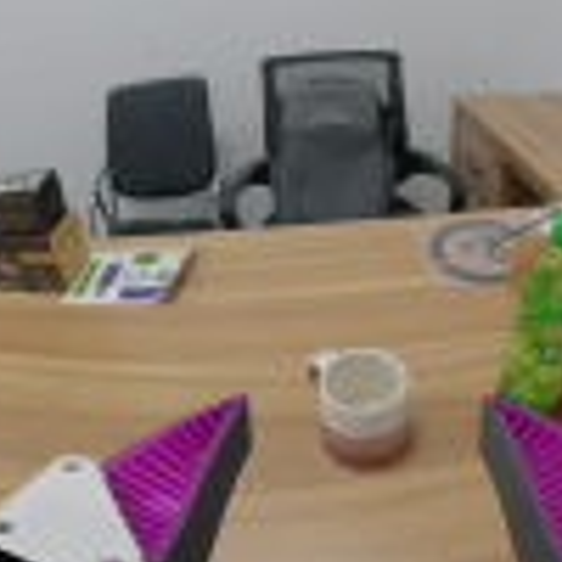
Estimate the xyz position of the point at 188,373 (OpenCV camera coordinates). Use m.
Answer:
(-0.104, 0.104, 0.534)

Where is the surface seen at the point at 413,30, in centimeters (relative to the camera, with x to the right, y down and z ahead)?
(44.9, -88.0, 152.9)

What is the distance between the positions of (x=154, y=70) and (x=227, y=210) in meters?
0.798

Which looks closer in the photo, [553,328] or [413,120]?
[553,328]

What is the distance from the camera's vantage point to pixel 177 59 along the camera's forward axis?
5.319ft

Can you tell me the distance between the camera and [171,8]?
4.979ft

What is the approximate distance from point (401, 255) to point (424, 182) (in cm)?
128.9

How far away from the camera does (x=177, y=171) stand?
155.4 cm

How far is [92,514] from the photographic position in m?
0.083

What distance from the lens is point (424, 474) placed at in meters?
0.390

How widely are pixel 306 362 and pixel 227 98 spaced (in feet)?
4.614

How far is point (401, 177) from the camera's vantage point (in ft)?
4.418

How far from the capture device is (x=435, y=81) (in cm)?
162.8

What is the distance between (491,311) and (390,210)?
31.72 inches

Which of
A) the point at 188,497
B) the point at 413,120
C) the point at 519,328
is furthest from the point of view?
the point at 413,120

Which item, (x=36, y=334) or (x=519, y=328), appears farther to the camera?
(x=36, y=334)

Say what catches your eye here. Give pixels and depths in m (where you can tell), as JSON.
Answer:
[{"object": "long light-wood conference table", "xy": [70, 429], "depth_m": 0.472}, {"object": "flat printed booklet", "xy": [132, 278], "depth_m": 0.698}, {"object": "upright green plastic bottle", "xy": [553, 323], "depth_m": 0.343}, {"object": "small pale round cup", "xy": [362, 401]}]

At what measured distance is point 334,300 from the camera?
24.06 inches
